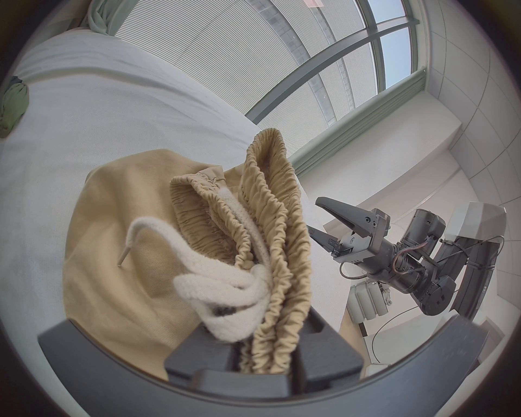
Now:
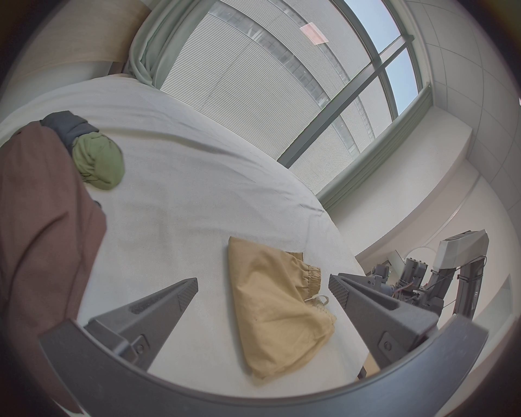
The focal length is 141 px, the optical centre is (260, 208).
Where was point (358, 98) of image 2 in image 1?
[342, 60]
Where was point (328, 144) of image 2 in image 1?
[302, 104]
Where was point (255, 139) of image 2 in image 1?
[218, 90]
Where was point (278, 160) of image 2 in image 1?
[244, 115]
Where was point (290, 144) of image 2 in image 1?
[259, 99]
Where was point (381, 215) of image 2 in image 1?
[352, 187]
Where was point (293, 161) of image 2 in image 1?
[262, 117]
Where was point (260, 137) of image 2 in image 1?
[224, 87]
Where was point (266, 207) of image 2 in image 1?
[200, 147]
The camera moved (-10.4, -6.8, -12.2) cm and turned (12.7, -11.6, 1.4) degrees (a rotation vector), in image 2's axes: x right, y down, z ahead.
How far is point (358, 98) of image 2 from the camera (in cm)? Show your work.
Same point in image 1: (342, 60)
Lens distortion: too large to triangulate
Estimated depth ≈ 103.5 cm
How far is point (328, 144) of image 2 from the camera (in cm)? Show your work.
Same point in image 1: (302, 104)
Lens distortion: too large to triangulate
Estimated depth ≈ 136.4 cm
